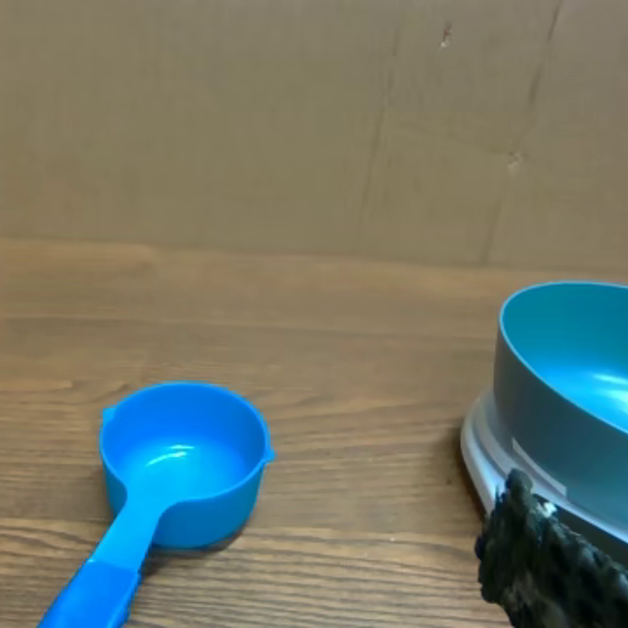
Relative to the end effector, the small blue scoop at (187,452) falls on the left.
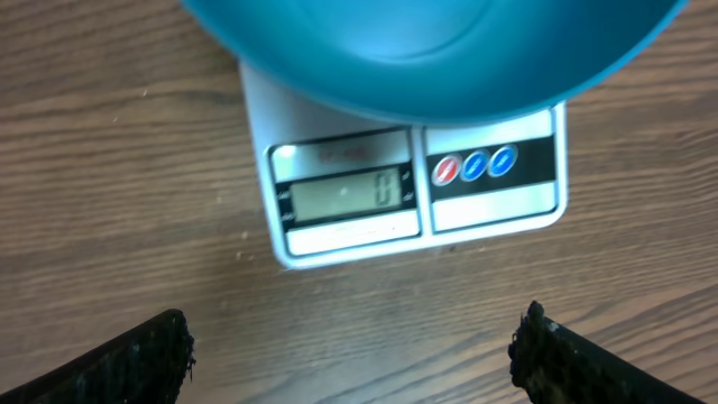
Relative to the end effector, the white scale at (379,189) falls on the right.
